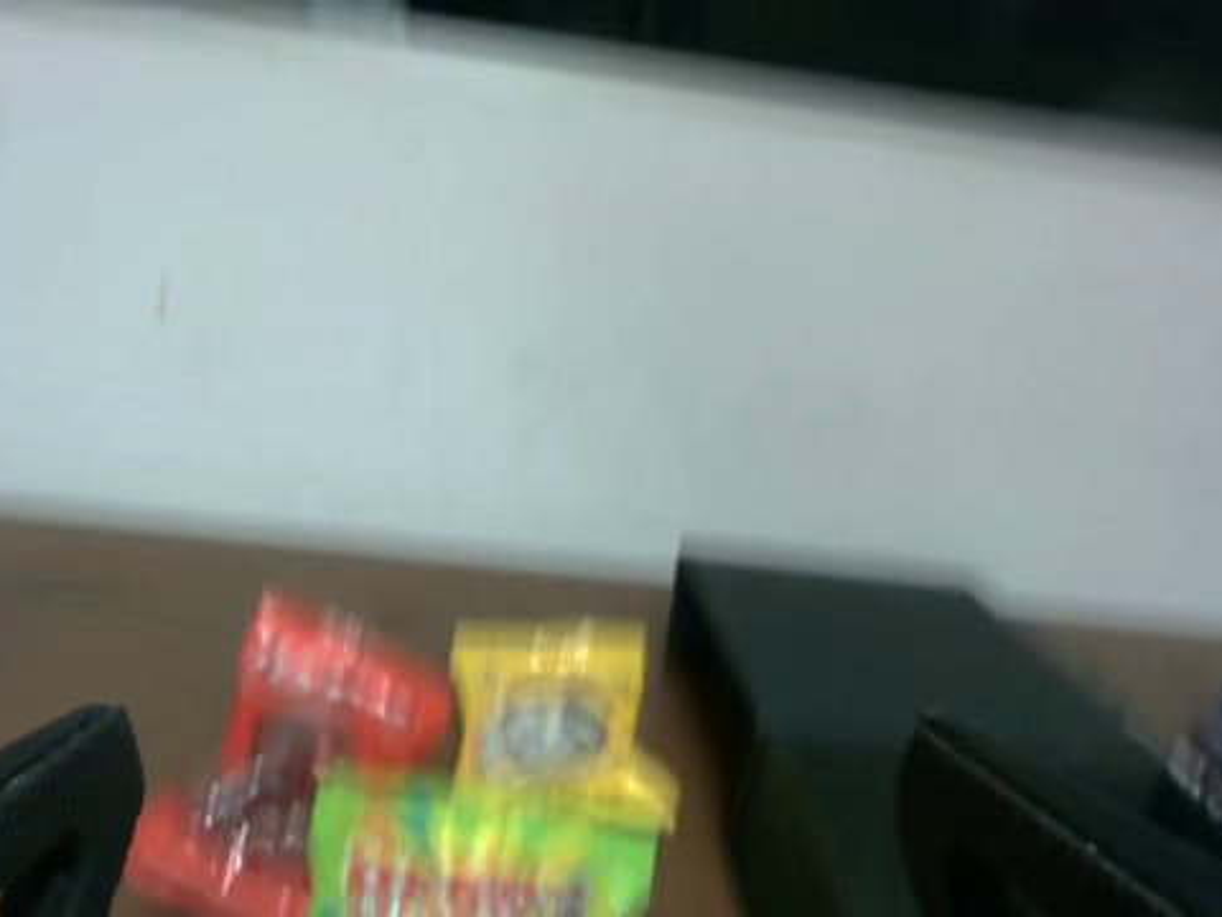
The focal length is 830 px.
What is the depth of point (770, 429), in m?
0.663
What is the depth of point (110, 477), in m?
0.651
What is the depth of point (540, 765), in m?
0.388
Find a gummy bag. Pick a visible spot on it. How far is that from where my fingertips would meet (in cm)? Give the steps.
Where the fingertips would meet: at (504, 752), depth ≈ 9.5 cm
Gummy bag: at (431, 849), depth ≈ 33.5 cm
Ahead = object depth − fingertip depth = 33.5 − 9.5 = 24.0 cm
Right of the fingertips ≈ -3.2 cm
Down from the fingertips ≈ 12.5 cm
Straight-line distance = √(ahead² + right² + down²) = √(24.0² + (-3.2)² + 12.5²) = 27.2 cm
